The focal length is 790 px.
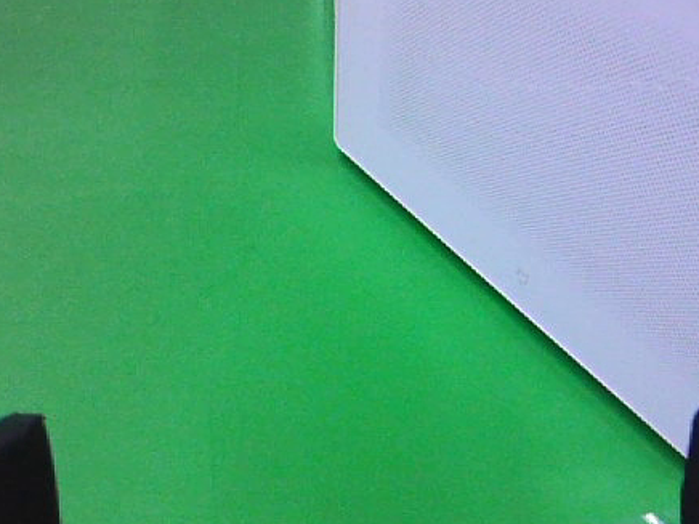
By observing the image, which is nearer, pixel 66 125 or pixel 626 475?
pixel 626 475

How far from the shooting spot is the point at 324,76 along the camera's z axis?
569 mm

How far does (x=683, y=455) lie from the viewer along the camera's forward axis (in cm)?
37.6

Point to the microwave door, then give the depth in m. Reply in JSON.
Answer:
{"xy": [632, 154], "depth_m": 0.303}

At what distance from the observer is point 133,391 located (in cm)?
40.0

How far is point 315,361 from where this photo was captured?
41.2 cm

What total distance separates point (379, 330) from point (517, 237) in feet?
0.294

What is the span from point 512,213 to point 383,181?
11.0cm

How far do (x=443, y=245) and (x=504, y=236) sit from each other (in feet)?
0.218

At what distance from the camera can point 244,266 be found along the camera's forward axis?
0.453m

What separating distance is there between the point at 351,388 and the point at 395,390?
2.2 centimetres

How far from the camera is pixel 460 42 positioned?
35.6cm

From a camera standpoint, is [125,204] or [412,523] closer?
[412,523]

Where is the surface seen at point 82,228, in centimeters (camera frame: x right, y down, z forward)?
(-15.7, -2.0, 47.2)

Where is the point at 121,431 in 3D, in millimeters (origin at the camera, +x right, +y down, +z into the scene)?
(-110, 82, 386)

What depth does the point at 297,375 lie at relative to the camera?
0.406m

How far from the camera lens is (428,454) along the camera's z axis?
0.378m

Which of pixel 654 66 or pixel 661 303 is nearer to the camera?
pixel 654 66
